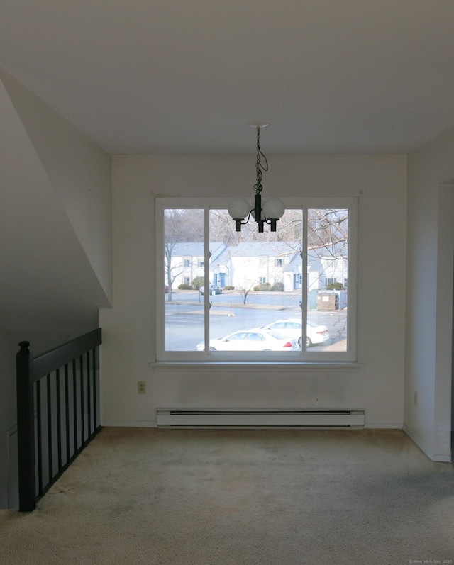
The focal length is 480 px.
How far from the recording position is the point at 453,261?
3686 mm

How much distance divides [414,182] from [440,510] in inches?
100

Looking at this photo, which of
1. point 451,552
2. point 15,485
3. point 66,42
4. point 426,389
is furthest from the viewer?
point 15,485

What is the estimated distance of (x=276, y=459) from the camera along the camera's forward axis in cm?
374

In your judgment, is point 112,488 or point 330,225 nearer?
point 112,488

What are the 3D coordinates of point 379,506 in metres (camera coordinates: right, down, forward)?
(0.96, 1.40, 3.02)

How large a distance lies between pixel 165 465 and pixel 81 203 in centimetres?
205

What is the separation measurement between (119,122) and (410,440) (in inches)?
136

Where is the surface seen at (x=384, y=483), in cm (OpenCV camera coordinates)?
(109, 139, 335)

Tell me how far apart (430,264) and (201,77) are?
2.36m

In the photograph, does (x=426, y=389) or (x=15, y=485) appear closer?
(x=426, y=389)

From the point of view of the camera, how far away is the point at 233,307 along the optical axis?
4477mm

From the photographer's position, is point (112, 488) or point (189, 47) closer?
point (189, 47)

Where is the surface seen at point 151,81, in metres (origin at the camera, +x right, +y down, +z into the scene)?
(-0.39, -1.04, 2.51)

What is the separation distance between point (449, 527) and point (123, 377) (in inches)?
111

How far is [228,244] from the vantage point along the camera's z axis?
14.6 feet

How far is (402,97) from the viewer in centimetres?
275

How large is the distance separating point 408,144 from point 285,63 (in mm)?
2000

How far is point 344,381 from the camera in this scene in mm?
4379

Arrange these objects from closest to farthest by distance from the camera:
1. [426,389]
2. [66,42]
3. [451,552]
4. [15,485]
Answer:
[66,42], [451,552], [426,389], [15,485]

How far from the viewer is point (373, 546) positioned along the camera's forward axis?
2.60m

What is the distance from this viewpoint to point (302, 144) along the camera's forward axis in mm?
3881

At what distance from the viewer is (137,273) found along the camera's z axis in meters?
4.42
